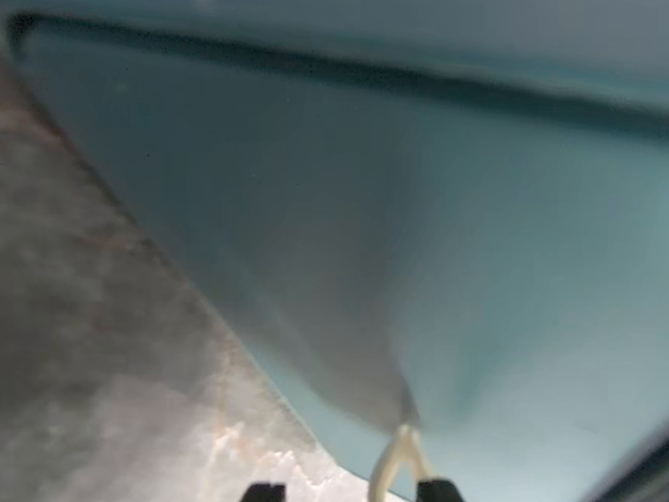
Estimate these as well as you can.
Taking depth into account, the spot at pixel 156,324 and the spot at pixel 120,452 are 2.1 centimetres apart.
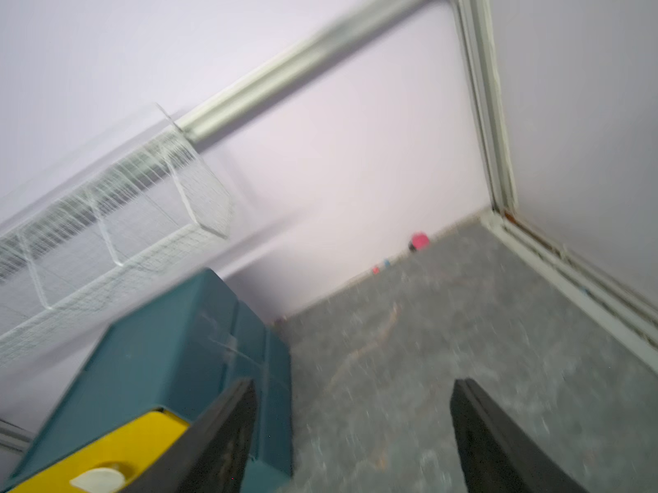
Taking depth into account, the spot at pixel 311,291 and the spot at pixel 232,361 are 23.4 centimetres apart.
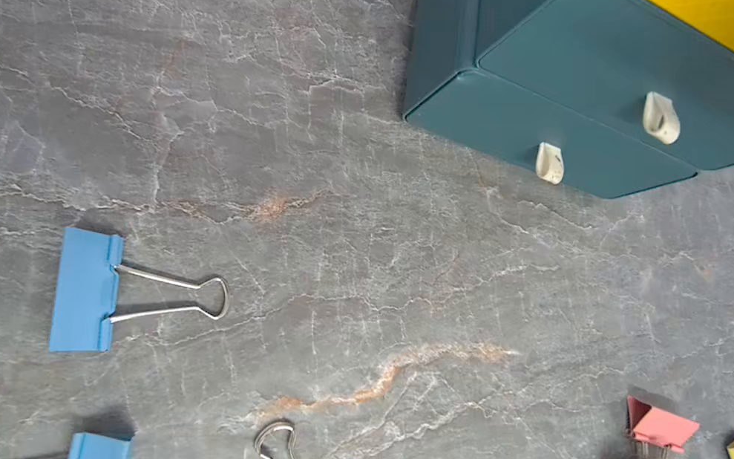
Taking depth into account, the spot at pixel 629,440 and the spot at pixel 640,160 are 18.8 centimetres apart.
